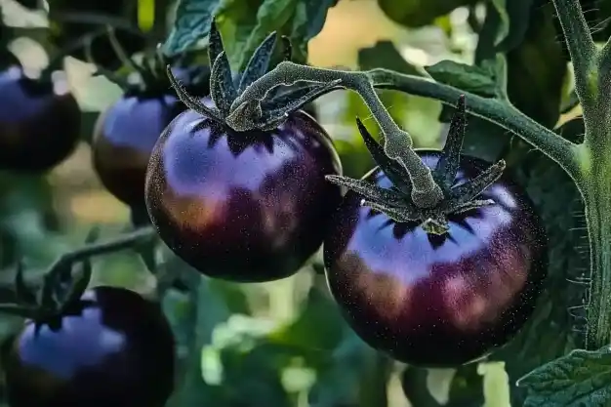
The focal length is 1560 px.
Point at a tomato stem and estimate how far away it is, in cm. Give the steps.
Position in the image: (377, 108)
Edge pixels: (275, 67), (443, 196)
Size in pixels = sqrt((443 - 275)^2 + (196 - 67)^2) = 212 px
Real size: about 4.8 cm
Distance = focal length * real size / size in pixels = 1560 * 4.8 / 212 = 35.3 cm
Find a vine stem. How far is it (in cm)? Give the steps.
Position in the image: (485, 113)
Edge pixels: (370, 70), (575, 154)
Size in pixels = sqrt((575 - 370)^2 + (154 - 70)^2) = 222 px
Real size: about 5.3 cm
Distance = focal length * real size / size in pixels = 1560 * 5.3 / 222 = 37.2 cm
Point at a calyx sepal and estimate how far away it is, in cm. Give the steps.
Position in the image: (441, 176)
Edge pixels: (328, 180), (502, 174)
Size in pixels = sqrt((502 - 328)^2 + (180 - 174)^2) = 174 px
Real size: about 3.9 cm
Distance = focal length * real size / size in pixels = 1560 * 3.9 / 174 = 35.0 cm
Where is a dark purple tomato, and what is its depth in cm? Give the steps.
Position in the image: (437, 273)
Edge pixels: (330, 287), (547, 260)
Size in pixels = sqrt((547 - 330)^2 + (287 - 260)^2) = 219 px
Real size: about 4.9 cm
Distance = focal length * real size / size in pixels = 1560 * 4.9 / 219 = 34.9 cm
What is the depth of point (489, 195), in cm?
35.5
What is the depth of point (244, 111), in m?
0.366
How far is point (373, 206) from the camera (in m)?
0.349
